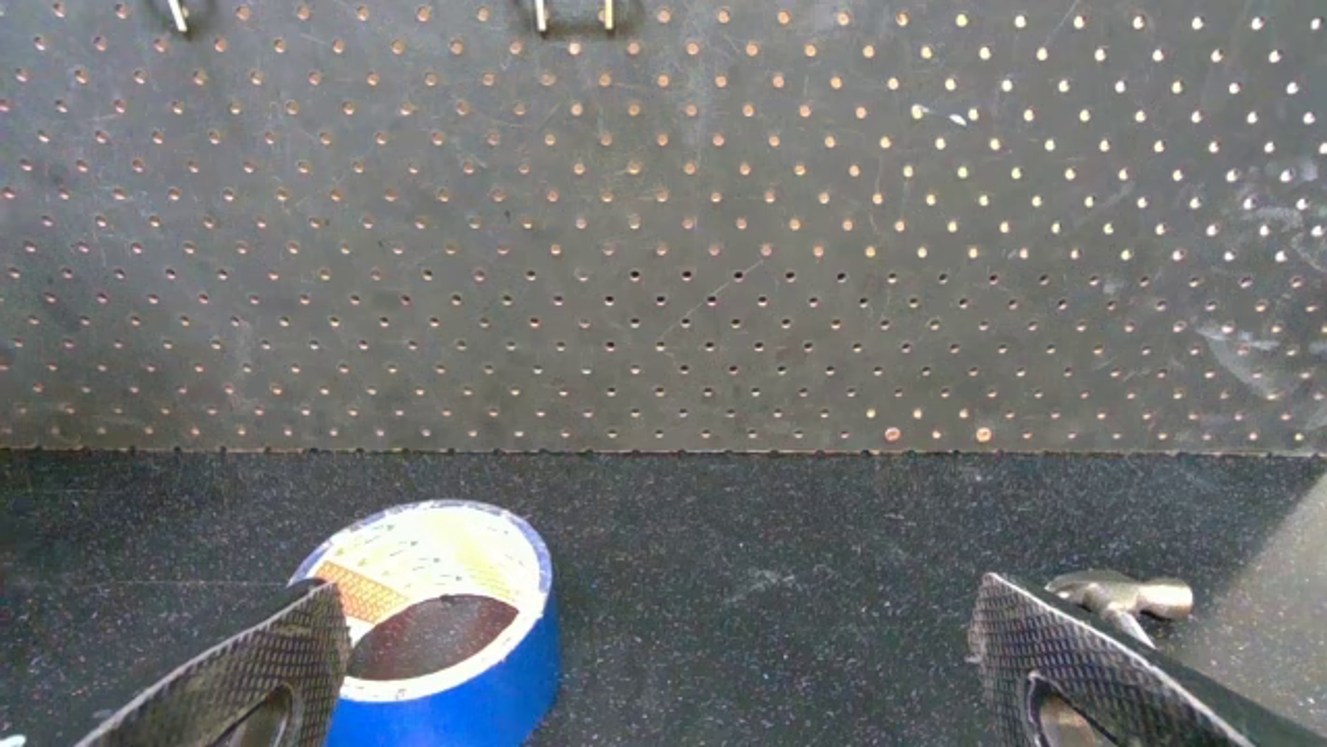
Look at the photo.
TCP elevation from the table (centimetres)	15.5
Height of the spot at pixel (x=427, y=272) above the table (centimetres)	10.5
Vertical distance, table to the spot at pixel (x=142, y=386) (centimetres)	4.1
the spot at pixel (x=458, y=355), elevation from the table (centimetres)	6.0
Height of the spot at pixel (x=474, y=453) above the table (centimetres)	0.0
